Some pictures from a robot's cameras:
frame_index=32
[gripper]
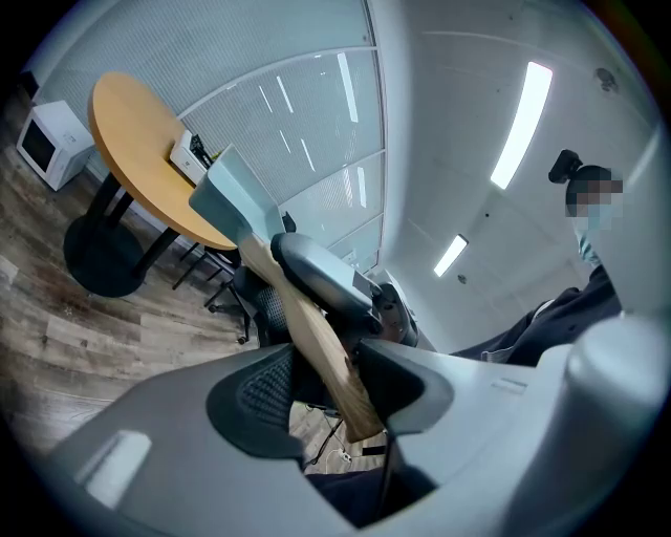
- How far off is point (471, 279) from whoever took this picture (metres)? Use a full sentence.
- The distance from the camera to point (471, 279) is 2.55 meters.
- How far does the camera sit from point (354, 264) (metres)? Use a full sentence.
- Looking through the camera, point (354, 264) is about 3.45 meters away.
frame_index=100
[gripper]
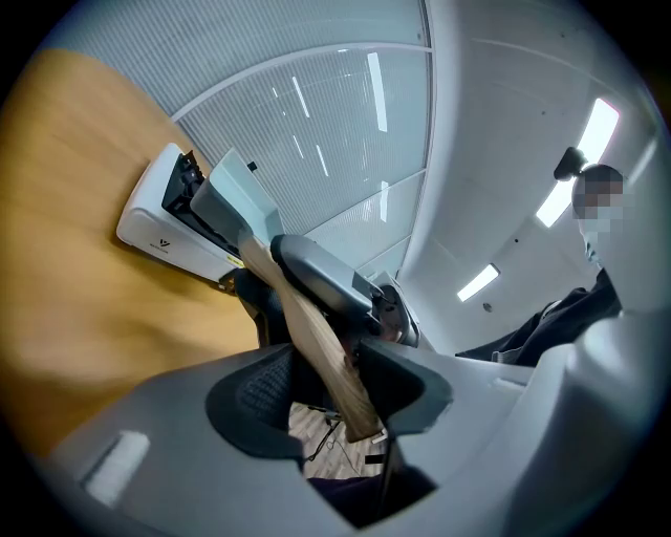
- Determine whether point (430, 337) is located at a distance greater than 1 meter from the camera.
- Yes.
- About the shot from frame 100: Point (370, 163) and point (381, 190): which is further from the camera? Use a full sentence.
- Checking point (370, 163) against point (381, 190), the farther from the camera turns out to be point (381, 190).
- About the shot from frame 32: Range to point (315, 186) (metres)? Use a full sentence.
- Judging by eye, point (315, 186) is 1.54 meters from the camera.
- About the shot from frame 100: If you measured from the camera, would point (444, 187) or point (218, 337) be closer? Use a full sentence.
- Of point (218, 337) and point (444, 187), the one nearer the lens is point (218, 337).
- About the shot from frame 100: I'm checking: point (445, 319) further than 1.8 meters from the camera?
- Yes.
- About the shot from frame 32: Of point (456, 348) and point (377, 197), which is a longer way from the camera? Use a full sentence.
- Of the two, point (456, 348) and point (377, 197), the farther is point (456, 348).
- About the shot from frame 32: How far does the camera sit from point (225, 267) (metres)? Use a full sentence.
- Point (225, 267) lies at roughly 1.00 meters from the camera.
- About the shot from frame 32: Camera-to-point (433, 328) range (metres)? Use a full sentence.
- The camera's distance to point (433, 328) comes out to 4.02 meters.
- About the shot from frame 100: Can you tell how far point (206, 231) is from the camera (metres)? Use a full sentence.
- Judging by eye, point (206, 231) is 0.22 meters from the camera.
